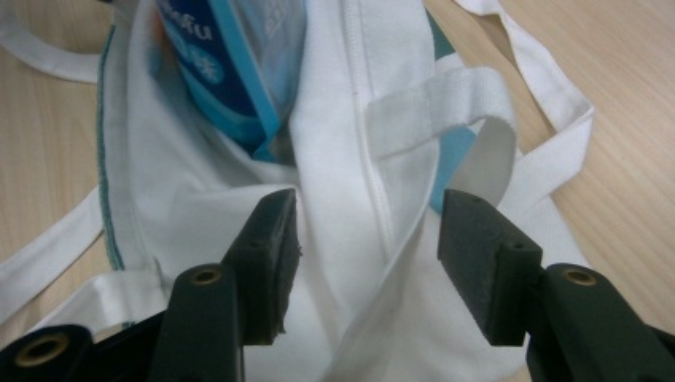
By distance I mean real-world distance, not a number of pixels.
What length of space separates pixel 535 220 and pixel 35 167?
0.312m

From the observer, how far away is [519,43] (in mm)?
246

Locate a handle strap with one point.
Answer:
(444, 109)

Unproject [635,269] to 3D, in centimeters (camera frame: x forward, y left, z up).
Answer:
(18.3, -16.0, -4.1)

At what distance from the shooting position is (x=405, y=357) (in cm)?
17.0

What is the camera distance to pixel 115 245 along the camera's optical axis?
0.188 metres

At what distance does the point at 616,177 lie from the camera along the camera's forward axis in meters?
0.205

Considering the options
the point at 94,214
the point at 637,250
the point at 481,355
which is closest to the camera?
the point at 481,355

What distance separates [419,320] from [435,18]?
219 millimetres

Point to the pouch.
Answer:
(231, 72)

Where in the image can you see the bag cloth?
(343, 144)

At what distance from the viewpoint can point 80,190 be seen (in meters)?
0.218

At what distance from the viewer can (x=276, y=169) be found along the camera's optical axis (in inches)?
7.35

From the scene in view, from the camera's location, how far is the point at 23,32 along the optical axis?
0.277 m

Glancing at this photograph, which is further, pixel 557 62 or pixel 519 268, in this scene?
pixel 557 62

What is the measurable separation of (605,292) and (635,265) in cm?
16.7

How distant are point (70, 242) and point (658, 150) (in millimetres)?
361

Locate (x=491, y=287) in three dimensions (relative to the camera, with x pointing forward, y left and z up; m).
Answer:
(0.073, -0.033, -0.020)

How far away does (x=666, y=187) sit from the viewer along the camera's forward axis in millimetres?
201
